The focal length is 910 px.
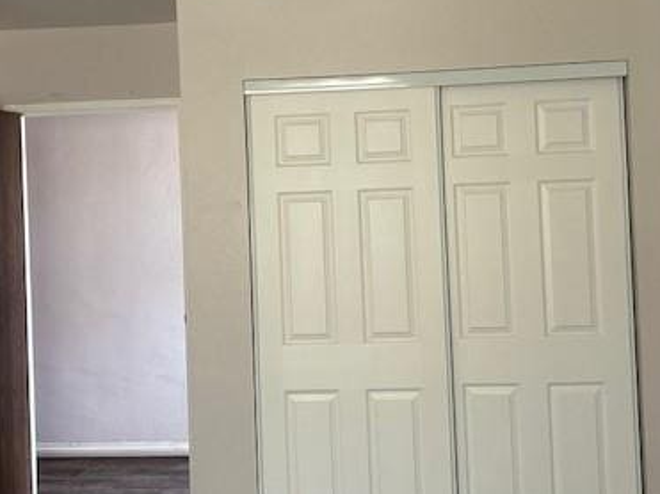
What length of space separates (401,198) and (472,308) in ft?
1.63

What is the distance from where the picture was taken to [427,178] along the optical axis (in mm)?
3426

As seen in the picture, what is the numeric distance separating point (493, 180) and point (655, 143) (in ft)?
1.99

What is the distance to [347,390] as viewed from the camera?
3.52m

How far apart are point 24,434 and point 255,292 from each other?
1.56m

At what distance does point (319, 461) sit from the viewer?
355 centimetres

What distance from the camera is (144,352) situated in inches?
226

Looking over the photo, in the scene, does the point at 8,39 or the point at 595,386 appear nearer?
the point at 595,386

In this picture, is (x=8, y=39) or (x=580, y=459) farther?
(x=8, y=39)

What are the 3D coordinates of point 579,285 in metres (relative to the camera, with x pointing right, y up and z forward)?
(0.94, -0.14, 3.41)

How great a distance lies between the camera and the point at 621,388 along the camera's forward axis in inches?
134

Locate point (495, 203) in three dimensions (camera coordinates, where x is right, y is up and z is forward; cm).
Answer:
(63, 17, 342)

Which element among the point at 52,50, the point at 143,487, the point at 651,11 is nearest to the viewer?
the point at 651,11

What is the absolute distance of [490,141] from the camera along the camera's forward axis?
341 cm

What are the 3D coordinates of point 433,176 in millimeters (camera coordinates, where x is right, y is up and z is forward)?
(392, 267, 3419)

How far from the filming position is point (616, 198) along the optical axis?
337 centimetres

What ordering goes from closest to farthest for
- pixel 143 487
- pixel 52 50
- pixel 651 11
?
pixel 651 11 → pixel 52 50 → pixel 143 487

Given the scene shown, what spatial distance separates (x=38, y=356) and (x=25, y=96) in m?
2.14

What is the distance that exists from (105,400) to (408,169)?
124 inches

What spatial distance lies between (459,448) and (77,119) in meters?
3.41

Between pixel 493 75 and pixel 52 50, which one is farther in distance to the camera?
pixel 52 50

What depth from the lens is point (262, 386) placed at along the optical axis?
11.6 feet

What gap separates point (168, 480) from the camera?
525cm
